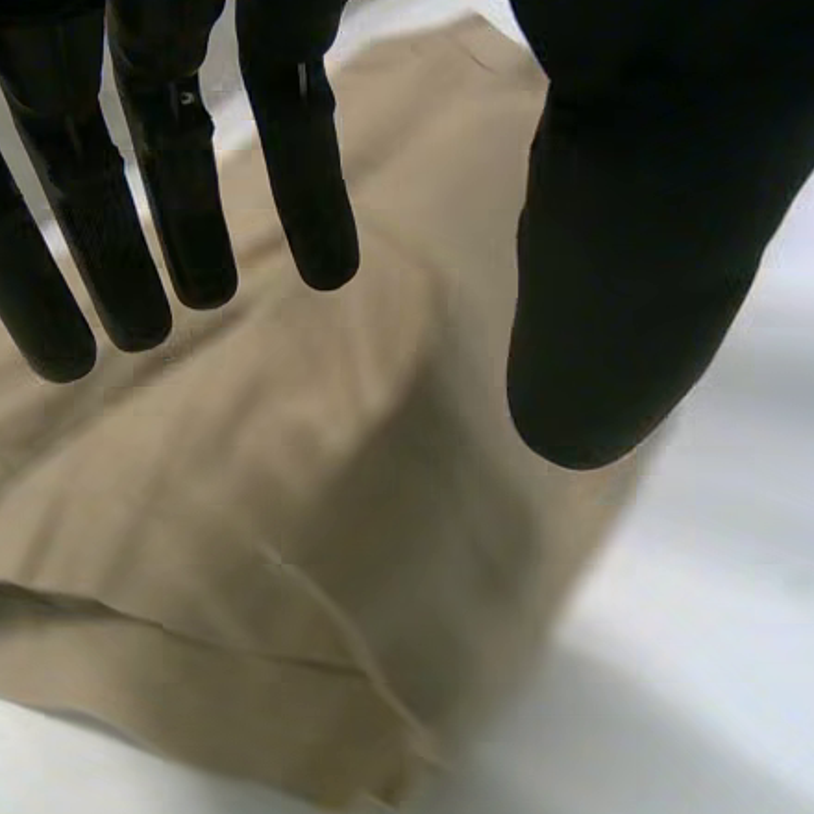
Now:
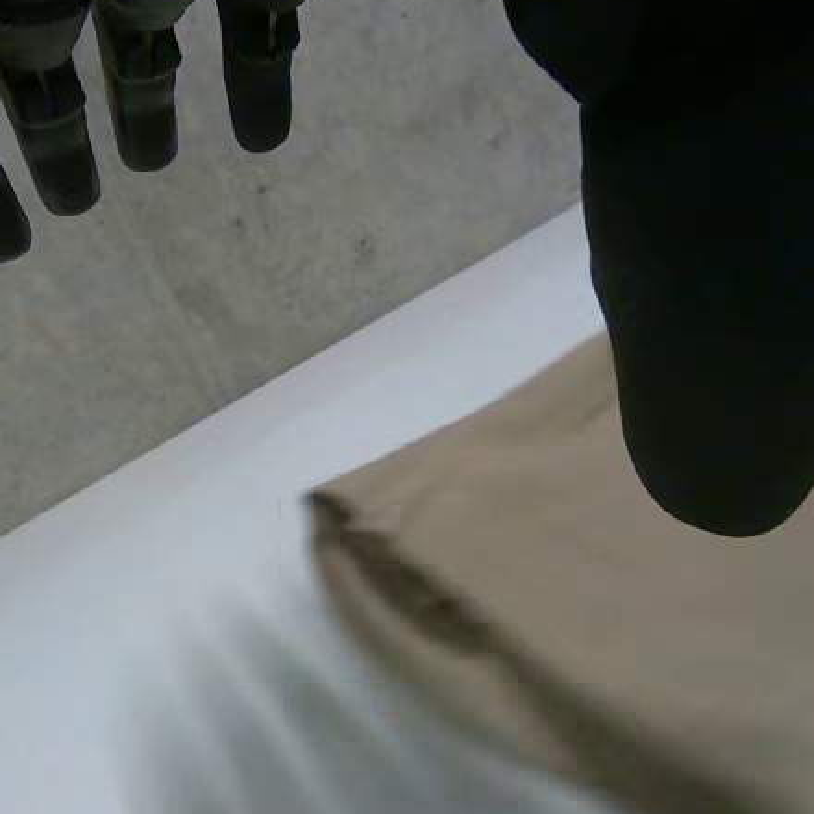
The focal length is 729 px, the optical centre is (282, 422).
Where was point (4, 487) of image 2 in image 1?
out of view
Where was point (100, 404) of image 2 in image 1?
out of view
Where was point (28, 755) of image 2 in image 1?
out of view
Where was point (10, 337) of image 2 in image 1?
out of view
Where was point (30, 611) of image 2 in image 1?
out of view
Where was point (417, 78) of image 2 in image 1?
out of view
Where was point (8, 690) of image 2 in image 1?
out of view
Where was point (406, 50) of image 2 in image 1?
out of view
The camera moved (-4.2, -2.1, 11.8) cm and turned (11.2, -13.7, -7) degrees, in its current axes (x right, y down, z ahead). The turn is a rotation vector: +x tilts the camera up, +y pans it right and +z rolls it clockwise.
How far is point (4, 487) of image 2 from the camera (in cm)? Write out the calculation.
Same point in image 1: out of view, so can't triangulate
Depth ≈ 65.1 cm
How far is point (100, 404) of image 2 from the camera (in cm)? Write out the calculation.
Same point in image 1: out of view, so can't triangulate
Depth ≈ 67.4 cm
